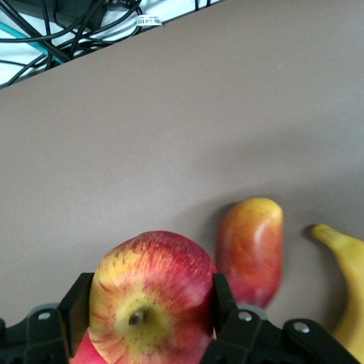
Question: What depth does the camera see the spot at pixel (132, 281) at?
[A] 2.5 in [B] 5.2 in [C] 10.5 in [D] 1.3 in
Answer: B

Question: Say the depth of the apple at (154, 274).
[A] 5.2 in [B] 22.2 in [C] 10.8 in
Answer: A

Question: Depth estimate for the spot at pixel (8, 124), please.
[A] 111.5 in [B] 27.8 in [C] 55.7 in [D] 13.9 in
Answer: D

